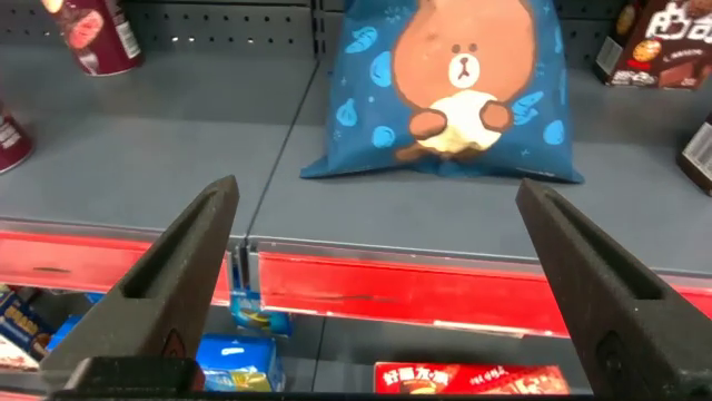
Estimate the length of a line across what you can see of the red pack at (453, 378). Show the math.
Real span ≈ 23.9 cm
Edge pixels: (374, 378), (564, 378)
Apparent span = 564 − 374 = 190 px
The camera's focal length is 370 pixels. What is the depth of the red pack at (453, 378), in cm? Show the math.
Depth = focal length × real span / apparent span = 370 × 23.9 / 190 = 46.5 cm
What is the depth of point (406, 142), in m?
0.236
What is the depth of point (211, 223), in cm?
10.2
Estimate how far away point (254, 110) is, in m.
0.344
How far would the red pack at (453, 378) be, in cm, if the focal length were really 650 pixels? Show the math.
Depth = focal length × real span / apparent span = 650 × 23.9 / 190 = 81.8 cm
